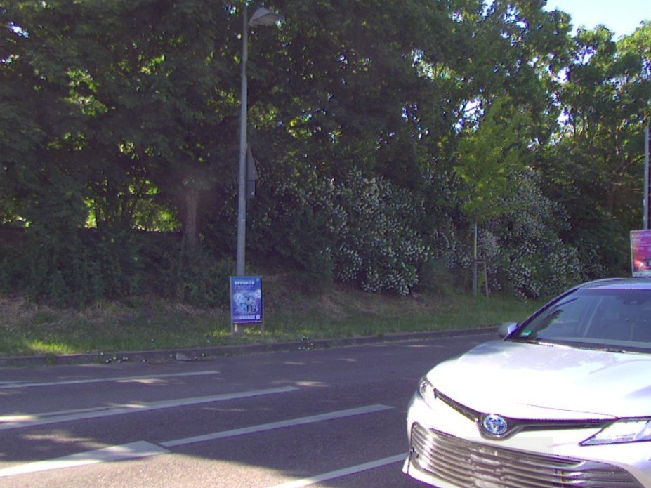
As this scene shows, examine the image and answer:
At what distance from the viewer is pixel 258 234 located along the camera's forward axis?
19.1 m

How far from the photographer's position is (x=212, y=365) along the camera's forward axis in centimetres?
1057

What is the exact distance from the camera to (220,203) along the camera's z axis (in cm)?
1917

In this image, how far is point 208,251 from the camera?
1869 centimetres

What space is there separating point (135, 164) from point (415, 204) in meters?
10.3

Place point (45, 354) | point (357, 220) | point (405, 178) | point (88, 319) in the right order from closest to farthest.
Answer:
point (45, 354), point (88, 319), point (357, 220), point (405, 178)

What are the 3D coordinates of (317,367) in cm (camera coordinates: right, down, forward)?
(-14, 181, 1059)

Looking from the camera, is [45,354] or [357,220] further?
[357,220]

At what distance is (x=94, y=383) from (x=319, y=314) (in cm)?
912

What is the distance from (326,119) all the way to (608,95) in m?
23.9

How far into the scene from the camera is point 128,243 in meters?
15.1

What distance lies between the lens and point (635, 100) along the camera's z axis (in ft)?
97.8

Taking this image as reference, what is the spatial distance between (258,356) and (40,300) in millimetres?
5093

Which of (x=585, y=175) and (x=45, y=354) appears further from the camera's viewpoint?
(x=585, y=175)

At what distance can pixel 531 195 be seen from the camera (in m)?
28.1

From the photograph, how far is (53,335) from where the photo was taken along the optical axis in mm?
11746

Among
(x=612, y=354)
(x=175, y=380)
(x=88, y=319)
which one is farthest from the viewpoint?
(x=88, y=319)

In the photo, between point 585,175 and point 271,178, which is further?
point 585,175

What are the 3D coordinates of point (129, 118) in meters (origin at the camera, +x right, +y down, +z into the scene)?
(-3.98, -2.45, 13.90)

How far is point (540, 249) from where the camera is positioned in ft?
93.3

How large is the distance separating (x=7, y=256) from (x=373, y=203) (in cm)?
1127

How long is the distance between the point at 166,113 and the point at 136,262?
3.60m

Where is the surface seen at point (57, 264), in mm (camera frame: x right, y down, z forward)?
(-5670, 409, 14290)
